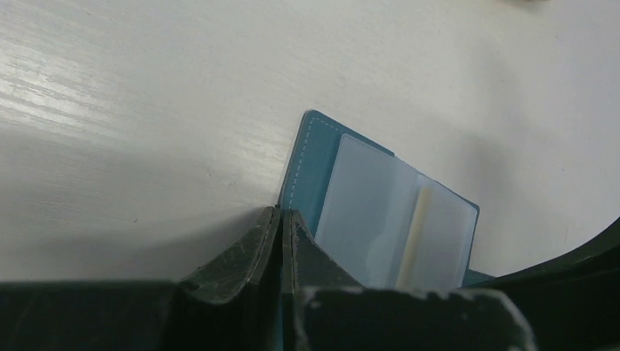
Given the spot at pixel [414, 192] and the spot at pixel [83, 215], return the one farther from the camera. Reply in plain English.
The spot at pixel [414, 192], I'd say.
Given the spot at pixel [121, 19] and the spot at pixel [448, 67], return the one farther from the camera. Reply in plain English.
The spot at pixel [448, 67], I'd say.
Given the spot at pixel [49, 125] and the spot at pixel [460, 43], return the one farther from the camera. Reply in plain English.
The spot at pixel [460, 43], I'd say.
So how far is the spot at pixel [121, 19] from the spot at pixel [83, 215]? Measure in millimetres. Reply in plain English.
They're about 60 mm apart.
Give me the depth of the spot at pixel [314, 125]. Measure in millimetres. Reply in plain English.
Around 164 mm.
How much is the distance from the spot at pixel [460, 43] to the spot at pixel [414, 192]? Measure in millimetres. Reply in plain English.
Roughly 104 mm.
